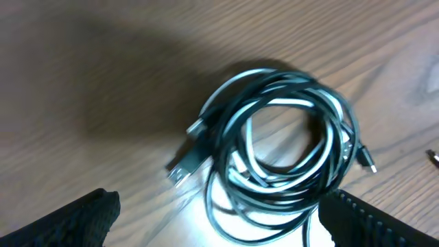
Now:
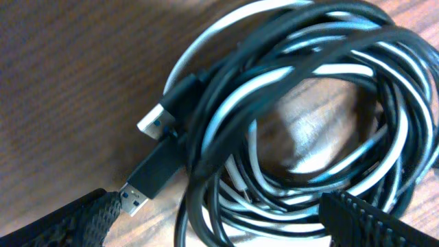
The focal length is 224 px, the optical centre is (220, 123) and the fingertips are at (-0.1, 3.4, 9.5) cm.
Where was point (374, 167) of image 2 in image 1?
[318, 159]
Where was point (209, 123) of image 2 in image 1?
[226, 125]
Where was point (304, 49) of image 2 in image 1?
[272, 91]
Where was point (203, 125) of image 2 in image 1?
[223, 127]
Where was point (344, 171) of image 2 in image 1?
[305, 166]
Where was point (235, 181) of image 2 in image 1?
[239, 164]
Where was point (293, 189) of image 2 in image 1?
[275, 175]
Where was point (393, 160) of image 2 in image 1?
[327, 154]
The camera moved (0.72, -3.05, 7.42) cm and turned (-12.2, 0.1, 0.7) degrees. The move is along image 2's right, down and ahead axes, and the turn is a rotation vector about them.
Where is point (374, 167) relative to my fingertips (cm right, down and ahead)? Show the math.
Same point in image 1: (318, 159)
Lens distortion: small
Corrected for the turn = (318, 159) rotated by (12.2, -0.1, -0.7) degrees = (317, 110)
Disparity in x = 317 - 374 = -57 px
Pixels from centre = 317 - 220 = 97 px
Depth = (focal length * move right - pixels from centre * move ahead) / disparity = (224 * 0.72 - 97 * 7.42) / (-57) = (161.28 - 719.74) / (-57) = -558.46 / (-57) = 9.8 cm
Right of the camera = (x - centre x) * depth / focal length = (374 - 220) * 9.8 / 224 = 6.7 cm
Down from the camera = (y - centre y) * depth / focal length = (167 - 123) * 9.8 / 224 = 1.9 cm
Offset = (right, down, depth) - fingertips = (6.7, 1.9, 9.8) - (-0.1, 3.4, 9.5) = (6.8, -1.5, 0.3) cm
Between the fingers? no
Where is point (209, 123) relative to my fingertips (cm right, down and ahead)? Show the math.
Same point in image 1: (226, 125)
Lens distortion: small
Corrected for the turn = (226, 125) rotated by (12.2, -0.1, -0.7) degrees = (225, 77)
Disparity in y = 77 - 123 = -46 px
Pixels from centre = 77 - 123 = -46 px
Depth = (focal length * move down - pixels from centre * move ahead) / disparity = (224 * (-3.05) - (-46) * 7.42) / (-46) = (-683.2 - (-341.32)) / (-46) = -341.88 / (-46) = 7.4 cm
Right of the camera = (x - centre x) * depth / focal length = (209 - 220) * 7.4 / 224 = -0.4 cm
Down from the camera = (y - centre y) * depth / focal length = (123 - 123) * 7.4 / 224 = 0.0 cm
Offset = (right, down, depth) - fingertips = (-0.4, 0.0, 7.4) - (-0.1, 3.4, 9.5) = (-0.3, -3.4, -2.1) cm
Between the fingers? no
